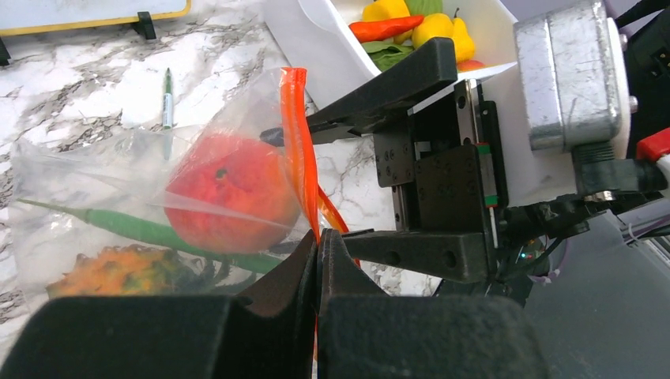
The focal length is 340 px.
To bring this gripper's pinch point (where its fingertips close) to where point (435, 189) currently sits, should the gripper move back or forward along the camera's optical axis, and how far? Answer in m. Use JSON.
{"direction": "forward", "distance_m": 0.028}

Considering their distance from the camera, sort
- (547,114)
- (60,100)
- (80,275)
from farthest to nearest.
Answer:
(60,100) → (80,275) → (547,114)

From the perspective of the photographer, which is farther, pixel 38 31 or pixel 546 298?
pixel 546 298

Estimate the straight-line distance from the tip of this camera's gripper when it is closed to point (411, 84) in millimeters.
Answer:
83

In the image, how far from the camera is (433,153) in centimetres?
19.9

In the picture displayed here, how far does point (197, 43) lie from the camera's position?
47.2 centimetres

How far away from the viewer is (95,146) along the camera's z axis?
0.354 m

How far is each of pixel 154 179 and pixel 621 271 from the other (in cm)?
81.2

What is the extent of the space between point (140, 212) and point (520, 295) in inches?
20.26

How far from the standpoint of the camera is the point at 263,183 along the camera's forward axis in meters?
0.172

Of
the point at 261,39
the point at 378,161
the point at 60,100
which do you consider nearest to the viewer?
the point at 378,161

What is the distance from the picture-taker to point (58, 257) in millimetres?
299

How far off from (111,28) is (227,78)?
0.487ft

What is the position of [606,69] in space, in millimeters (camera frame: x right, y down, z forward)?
(76, -35, 96)

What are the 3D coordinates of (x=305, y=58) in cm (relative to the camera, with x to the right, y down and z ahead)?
(-4.5, -18.7, 47.0)

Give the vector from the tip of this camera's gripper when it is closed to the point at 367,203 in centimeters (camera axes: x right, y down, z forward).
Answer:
(4.8, -0.5, 32.3)

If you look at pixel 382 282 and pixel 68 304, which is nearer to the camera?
pixel 68 304

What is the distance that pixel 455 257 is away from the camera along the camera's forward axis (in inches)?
5.79

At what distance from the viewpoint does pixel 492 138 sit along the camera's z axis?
0.494 feet

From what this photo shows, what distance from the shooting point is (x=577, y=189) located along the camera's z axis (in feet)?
0.379

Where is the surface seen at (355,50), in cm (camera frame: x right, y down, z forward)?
(1.9, -15.7, 37.2)

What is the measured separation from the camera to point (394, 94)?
0.553 ft

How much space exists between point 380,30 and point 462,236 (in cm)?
50.6

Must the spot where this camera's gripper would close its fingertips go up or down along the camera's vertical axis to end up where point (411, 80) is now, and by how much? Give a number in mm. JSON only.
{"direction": "up", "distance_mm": 72}

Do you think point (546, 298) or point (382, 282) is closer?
point (382, 282)

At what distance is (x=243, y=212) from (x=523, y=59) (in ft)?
0.456

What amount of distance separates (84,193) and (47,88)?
134mm
